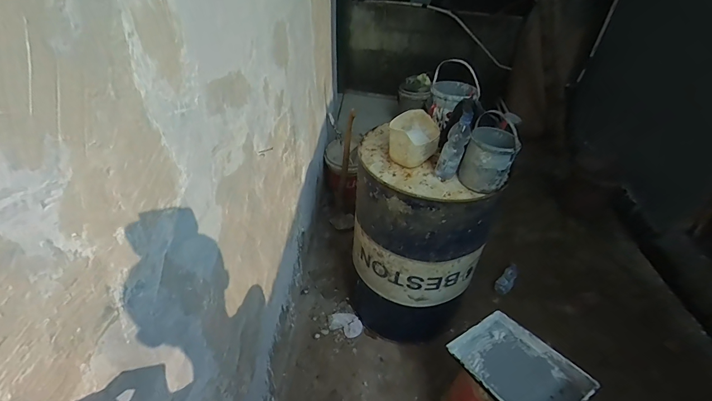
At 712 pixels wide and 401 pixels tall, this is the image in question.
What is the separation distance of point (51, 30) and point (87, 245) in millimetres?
228

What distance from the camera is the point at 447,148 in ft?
3.855

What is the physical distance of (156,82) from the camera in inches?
20.29

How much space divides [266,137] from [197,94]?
0.463m

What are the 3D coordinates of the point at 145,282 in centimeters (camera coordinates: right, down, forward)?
(-31.5, 12.3, 52.2)

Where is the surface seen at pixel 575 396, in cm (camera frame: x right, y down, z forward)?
(71.5, 63.7, 113.7)

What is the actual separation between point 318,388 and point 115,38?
1557mm

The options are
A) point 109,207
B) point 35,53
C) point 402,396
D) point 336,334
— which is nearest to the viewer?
point 35,53

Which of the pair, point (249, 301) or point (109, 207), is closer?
point (109, 207)

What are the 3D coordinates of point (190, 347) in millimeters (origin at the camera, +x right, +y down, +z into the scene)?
(-322, 285, 678)

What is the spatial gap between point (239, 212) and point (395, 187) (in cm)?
54.2

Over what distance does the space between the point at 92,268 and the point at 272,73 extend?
844mm

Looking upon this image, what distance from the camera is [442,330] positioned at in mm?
1938

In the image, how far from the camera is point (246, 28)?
34.02 inches

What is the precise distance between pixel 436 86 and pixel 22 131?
1303mm

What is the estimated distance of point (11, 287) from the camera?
12.64 inches

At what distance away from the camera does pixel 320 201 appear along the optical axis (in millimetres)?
2540

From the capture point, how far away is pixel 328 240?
236.1 cm

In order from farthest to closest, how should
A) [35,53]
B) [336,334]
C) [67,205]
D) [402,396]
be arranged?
[336,334], [402,396], [67,205], [35,53]

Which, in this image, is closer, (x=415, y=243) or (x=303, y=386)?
(x=415, y=243)

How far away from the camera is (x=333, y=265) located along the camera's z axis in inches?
88.66

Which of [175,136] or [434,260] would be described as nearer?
[175,136]

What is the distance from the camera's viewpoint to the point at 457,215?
118.9 centimetres
